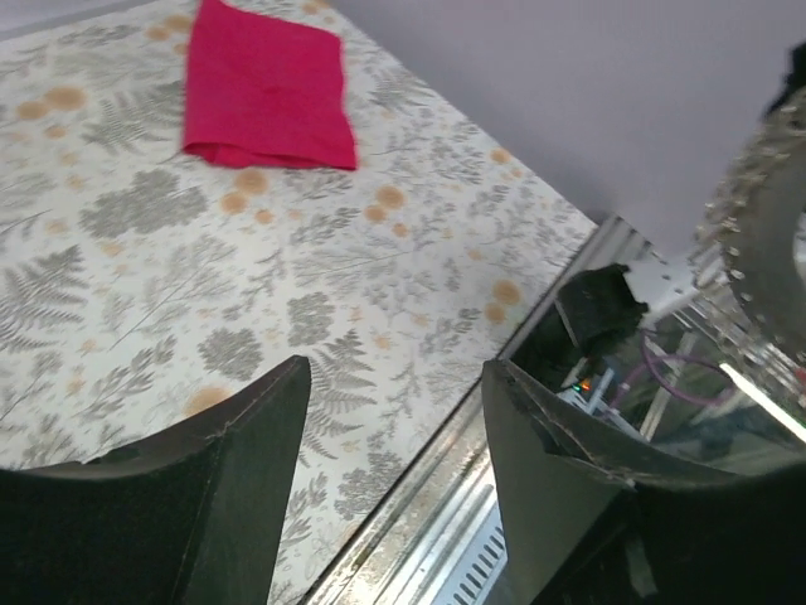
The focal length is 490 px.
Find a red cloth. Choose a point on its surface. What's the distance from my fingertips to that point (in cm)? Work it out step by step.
Where the fingertips would meet: at (393, 370), depth ~ 14.9 cm
Red cloth: at (265, 74), depth ~ 67.8 cm
Ahead = object depth - fingertip depth = 67.8 - 14.9 = 52.9 cm
Right of the fingertips ~ -19.3 cm
Down from the fingertips ~ -34.5 cm
Straight-line distance = sqrt(ahead**2 + right**2 + down**2) = sqrt(52.9**2 + (-19.3)**2 + (-34.5)**2) = 66.0 cm
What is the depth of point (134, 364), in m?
0.463
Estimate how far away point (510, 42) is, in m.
0.743
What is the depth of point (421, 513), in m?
0.482
